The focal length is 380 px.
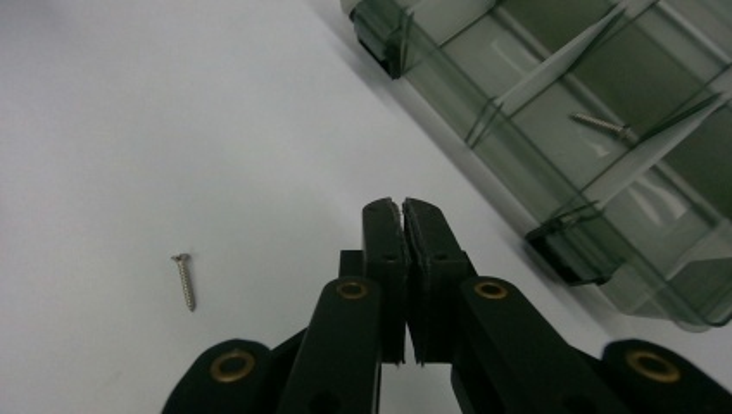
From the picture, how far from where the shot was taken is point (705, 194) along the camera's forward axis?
0.157 m

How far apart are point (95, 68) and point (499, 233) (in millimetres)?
207

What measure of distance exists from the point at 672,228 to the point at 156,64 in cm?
24.7

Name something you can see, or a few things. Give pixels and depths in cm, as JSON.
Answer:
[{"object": "box", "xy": [598, 123], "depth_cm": 16.7}]

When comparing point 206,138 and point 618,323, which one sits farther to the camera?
point 206,138

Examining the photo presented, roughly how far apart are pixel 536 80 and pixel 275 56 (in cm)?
11.9

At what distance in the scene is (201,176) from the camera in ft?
0.554

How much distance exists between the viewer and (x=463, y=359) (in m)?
0.070

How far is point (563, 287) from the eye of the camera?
154 millimetres

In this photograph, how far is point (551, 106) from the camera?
17.2cm

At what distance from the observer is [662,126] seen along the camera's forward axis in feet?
0.494

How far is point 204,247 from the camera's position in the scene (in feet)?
0.529

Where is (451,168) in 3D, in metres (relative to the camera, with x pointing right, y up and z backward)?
(0.038, 0.017, -0.167)

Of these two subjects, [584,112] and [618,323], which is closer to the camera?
[618,323]

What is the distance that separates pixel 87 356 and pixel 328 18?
186mm

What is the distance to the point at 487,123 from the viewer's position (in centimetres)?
13.8

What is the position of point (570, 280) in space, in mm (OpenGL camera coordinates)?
(80, -29, -146)
